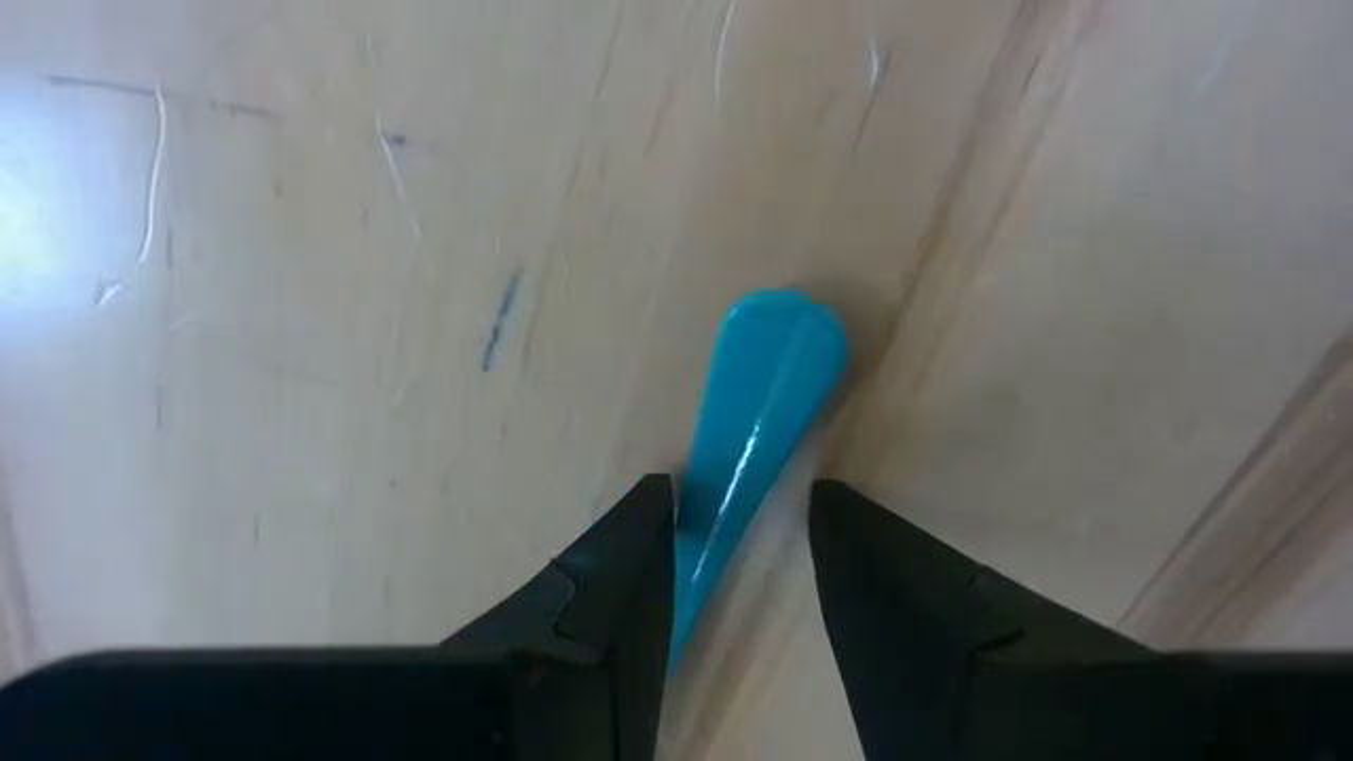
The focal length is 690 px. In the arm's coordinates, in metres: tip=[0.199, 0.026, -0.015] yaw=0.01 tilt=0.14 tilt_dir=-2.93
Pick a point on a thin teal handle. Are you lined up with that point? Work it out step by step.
Thin teal handle: pixel (783, 349)
Spot straight below the gripper: (745, 507)
Gap right in the image: about 0.004 m
Gap up in the image: about 0.027 m
Image right, in the arm's axes = (cos(yaw), sin(yaw)) = (cos(0.01), sin(0.01)) = (1.000, 0.010)
Image up, in the arm's axes = (-sin(yaw), cos(yaw)) = (-0.010, 1.000)
Move = gap right * image right + gap up * image up = 0.004 * (1.000, 0.010) + 0.027 * (-0.010, 1.000) = (0.004, 0.027) m
Goal = tip + move = (0.199, 0.026) + (0.004, 0.027) = (0.203, 0.053) m
Length of the move = sqrt(0.004^2 + 0.027^2) = 0.027 m
Lined up (within 0.02 m)? 0.027 >= 0.02, so no
